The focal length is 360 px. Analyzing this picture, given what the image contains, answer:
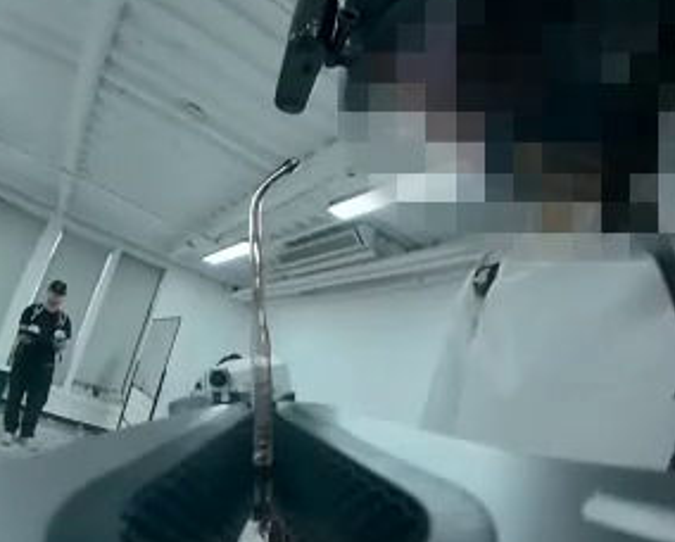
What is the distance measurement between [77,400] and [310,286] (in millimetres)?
3342

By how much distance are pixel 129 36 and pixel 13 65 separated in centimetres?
119.7

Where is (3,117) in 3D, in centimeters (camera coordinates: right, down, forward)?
(-313.7, -142.4, 228.6)

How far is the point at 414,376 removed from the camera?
3.292 metres

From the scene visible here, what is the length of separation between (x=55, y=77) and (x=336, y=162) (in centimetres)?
224.1

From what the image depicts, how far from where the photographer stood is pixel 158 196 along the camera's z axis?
3471 millimetres

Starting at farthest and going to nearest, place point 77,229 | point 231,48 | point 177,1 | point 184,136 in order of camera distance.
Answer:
point 77,229 → point 184,136 → point 231,48 → point 177,1

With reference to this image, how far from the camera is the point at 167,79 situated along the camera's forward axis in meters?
1.980

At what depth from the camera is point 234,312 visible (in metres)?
5.142

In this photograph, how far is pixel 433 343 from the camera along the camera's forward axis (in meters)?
3.288

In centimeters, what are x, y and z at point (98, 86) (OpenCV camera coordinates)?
(-168.9, -133.1, 200.1)

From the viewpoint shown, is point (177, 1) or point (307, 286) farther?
point (307, 286)

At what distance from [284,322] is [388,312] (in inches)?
63.18

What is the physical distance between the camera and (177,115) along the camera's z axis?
2303mm

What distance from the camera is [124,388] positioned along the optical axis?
13.762ft

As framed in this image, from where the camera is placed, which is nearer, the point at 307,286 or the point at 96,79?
the point at 96,79

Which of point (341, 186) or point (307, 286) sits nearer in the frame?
point (341, 186)

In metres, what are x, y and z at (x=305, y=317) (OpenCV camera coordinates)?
(-0.388, 0.583, 4.513)

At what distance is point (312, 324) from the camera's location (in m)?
4.385

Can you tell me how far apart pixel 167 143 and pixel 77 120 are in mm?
771

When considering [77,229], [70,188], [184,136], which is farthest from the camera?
[77,229]

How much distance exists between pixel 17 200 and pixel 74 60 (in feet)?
9.394

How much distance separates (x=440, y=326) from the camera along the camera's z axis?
3.297m
